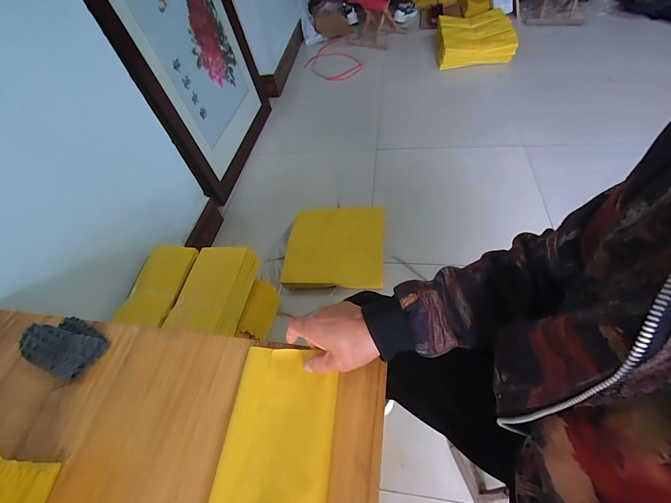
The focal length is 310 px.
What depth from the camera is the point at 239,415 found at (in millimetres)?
356

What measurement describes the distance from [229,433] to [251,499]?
0.219 ft

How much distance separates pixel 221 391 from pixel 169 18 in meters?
1.128

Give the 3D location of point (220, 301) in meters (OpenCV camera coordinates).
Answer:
(-0.271, 0.118, 0.731)

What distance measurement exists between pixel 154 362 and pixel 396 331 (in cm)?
32.5

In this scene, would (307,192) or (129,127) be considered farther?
(307,192)

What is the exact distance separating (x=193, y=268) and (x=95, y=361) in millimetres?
336

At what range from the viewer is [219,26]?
1182mm

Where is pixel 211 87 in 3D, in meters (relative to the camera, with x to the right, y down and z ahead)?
(-0.463, -0.610, 1.159)

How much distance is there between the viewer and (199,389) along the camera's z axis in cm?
39.5

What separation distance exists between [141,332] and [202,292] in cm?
28.4

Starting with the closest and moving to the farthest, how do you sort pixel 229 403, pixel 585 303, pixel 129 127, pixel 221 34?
1. pixel 585 303
2. pixel 229 403
3. pixel 129 127
4. pixel 221 34

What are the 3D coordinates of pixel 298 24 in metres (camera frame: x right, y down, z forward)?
(-0.204, -1.253, 1.711)

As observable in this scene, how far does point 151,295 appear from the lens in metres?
0.738

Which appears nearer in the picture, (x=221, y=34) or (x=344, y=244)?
(x=344, y=244)

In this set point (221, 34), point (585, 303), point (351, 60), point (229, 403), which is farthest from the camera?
point (351, 60)

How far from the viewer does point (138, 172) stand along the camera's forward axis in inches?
37.20

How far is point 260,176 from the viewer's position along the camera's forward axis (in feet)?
4.819

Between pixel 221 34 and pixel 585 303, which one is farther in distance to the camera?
pixel 221 34

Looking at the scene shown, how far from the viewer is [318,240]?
40.55 inches

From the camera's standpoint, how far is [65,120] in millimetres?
796

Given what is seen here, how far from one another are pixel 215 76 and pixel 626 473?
141.5 cm

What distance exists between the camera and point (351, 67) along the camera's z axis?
5.568ft
